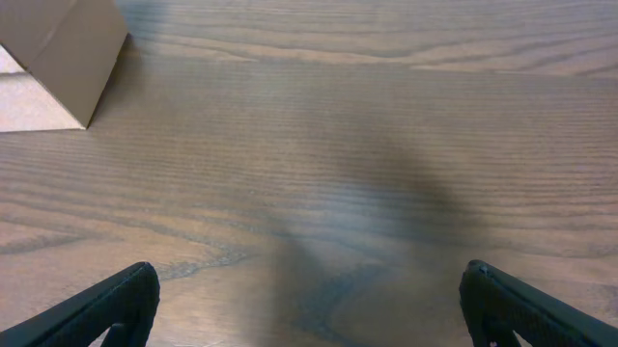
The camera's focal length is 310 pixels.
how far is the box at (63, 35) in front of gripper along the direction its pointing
0.178 m
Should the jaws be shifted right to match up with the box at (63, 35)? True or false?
false
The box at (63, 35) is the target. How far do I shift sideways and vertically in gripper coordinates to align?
0.181 m to the left, 0.068 m up
